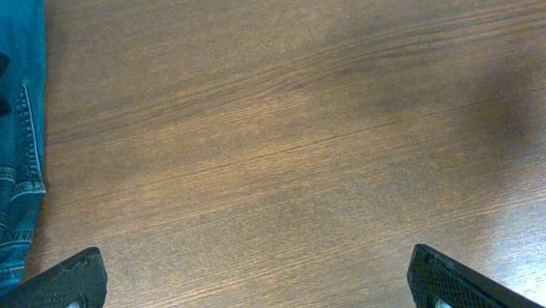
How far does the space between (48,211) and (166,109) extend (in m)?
0.15

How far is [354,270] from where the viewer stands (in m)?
0.28

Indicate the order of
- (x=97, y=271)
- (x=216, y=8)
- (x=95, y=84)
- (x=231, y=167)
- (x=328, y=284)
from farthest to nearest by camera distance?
(x=216, y=8)
(x=95, y=84)
(x=231, y=167)
(x=328, y=284)
(x=97, y=271)

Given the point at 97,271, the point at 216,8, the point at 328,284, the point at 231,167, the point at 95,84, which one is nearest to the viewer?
the point at 97,271

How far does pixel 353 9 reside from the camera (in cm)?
35.7

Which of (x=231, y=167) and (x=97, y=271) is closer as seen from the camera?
(x=97, y=271)

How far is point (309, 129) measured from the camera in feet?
1.04

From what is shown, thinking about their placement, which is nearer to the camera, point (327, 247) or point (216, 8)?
point (327, 247)

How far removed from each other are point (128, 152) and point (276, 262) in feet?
0.59

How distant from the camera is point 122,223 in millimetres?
289

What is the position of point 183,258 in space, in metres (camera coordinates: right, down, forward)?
(-0.081, 0.095, 0.281)

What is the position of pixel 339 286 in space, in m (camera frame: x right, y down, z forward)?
(0.057, 0.115, 0.275)

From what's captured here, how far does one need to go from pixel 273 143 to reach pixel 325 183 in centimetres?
6.4

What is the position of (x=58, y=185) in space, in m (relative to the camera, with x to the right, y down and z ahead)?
(-0.213, 0.032, 0.299)

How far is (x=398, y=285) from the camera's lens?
0.28 metres

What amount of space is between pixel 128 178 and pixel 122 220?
0.135 feet

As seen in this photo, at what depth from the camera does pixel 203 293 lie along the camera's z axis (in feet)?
0.90

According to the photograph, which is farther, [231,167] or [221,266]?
[231,167]

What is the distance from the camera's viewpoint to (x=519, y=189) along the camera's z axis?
0.30m

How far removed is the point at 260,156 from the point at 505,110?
0.25 m

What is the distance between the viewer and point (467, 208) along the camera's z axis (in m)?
0.29

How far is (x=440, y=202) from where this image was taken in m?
0.30

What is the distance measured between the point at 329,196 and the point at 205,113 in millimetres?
149
